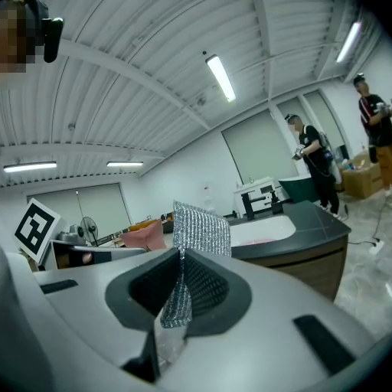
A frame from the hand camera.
Say the depth of point (93, 229). Roughly is fine. Write numbers in words.
Answer:
eight feet
0.3 feet: is the scrubber at (199, 230) farther than that from the camera? (yes/no)
Answer:
yes
In the actual world, point (203, 181) is how far from the scrubber at (199, 230)? Roughly is fine. Write numbers in words.
Answer:
eleven feet
From the camera's point of view, which is nearer: point (201, 205) or point (78, 156)?
Answer:
point (78, 156)
Compute the depth of point (203, 181) in camera coordinates. Roughly is fine. Write numbers in words.
Answer:
eleven feet
Depth ordering question: point (242, 103) in front of point (232, 95) relative to the camera? (yes/no)
Answer:
no
Distance of point (93, 229) relative to point (201, 205)? Roughly is fine. Write numbers in words.
Answer:
eleven feet
Report the point-to-point distance between point (232, 95) and point (226, 167). Roughly is fine. Write numbers in words.
Answer:
six feet
